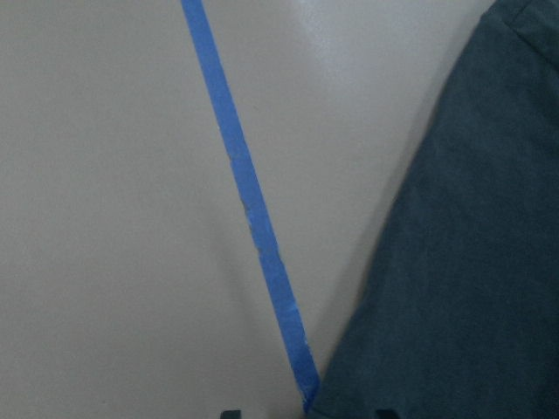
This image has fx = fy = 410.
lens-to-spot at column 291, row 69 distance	0.202 m
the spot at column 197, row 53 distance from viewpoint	0.197 m
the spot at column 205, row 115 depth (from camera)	0.192 m
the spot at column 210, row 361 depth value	0.171 m
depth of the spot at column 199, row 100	0.192 m
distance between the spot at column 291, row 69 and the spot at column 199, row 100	0.048 m
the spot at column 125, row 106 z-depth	0.187 m
